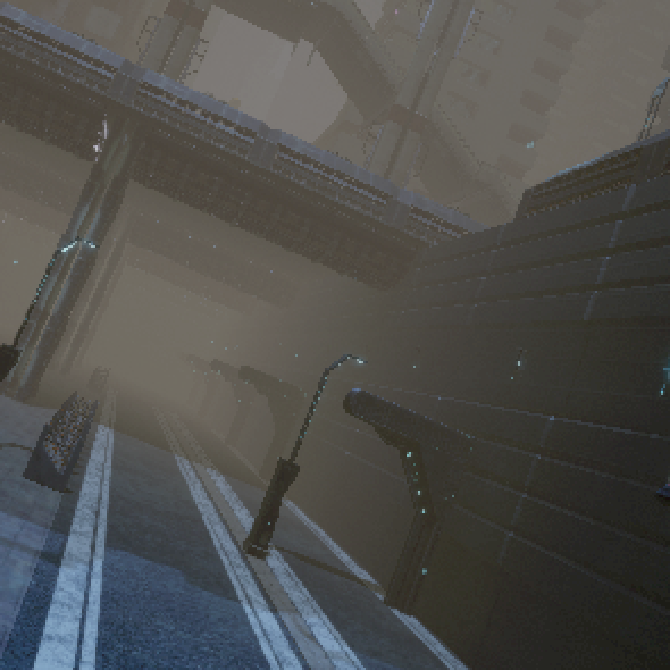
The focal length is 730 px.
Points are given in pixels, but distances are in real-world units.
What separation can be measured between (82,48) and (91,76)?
1.24m

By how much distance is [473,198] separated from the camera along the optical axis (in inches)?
1910

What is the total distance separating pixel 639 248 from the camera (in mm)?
17689

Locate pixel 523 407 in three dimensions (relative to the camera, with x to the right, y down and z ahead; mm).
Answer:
(4627, 1767, 19781)

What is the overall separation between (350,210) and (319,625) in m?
18.0

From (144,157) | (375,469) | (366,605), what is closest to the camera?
(366,605)

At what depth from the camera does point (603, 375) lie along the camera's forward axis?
17155 millimetres

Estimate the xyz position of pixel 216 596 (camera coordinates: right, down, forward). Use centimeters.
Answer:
(-233, 485, 1380)

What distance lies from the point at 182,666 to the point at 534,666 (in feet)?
27.5

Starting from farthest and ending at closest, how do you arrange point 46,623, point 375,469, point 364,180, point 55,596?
point 364,180 > point 375,469 > point 55,596 > point 46,623

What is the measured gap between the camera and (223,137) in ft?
91.9

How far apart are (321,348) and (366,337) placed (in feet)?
21.9

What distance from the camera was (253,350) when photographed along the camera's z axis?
58.0 m

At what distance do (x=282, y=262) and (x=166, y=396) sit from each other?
121 feet

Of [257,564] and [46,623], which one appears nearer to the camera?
[46,623]

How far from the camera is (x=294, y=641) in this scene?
13.3m

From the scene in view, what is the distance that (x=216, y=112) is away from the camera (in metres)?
28.1

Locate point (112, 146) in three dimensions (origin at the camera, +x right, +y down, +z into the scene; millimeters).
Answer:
(-9019, -7606, 27630)

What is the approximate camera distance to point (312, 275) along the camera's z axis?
4595cm

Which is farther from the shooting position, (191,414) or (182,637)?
(191,414)

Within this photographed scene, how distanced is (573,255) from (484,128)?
142ft

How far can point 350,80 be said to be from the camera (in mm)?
46732

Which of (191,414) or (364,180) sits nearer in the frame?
(364,180)
